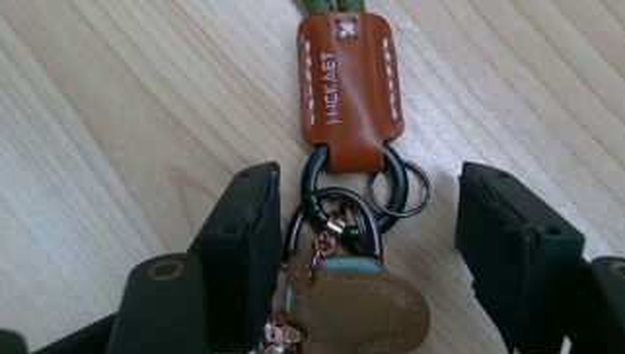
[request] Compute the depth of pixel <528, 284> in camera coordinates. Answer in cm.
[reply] Roughly 6.7 centimeters.
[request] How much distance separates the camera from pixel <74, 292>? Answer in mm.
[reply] It's about 115 millimeters away.
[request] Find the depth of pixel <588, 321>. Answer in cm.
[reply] Depth: 6.2 centimeters.
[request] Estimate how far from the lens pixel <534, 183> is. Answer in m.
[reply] The depth is 0.111 meters.
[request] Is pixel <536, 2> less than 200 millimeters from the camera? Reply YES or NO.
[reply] YES
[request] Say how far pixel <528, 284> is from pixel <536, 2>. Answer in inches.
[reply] Just about 3.4 inches.
